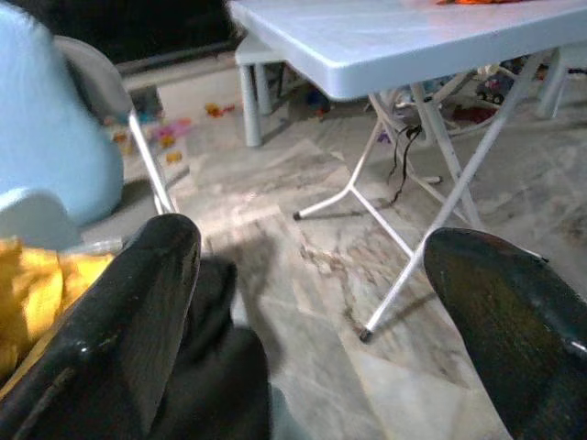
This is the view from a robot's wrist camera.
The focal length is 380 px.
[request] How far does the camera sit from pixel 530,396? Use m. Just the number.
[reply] 0.066
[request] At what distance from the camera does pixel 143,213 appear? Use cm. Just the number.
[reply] 84.9
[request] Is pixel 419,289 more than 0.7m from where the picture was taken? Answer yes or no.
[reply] Yes
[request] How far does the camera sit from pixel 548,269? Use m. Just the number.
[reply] 0.070
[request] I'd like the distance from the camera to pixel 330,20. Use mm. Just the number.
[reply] 633
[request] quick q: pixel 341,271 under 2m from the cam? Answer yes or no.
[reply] Yes
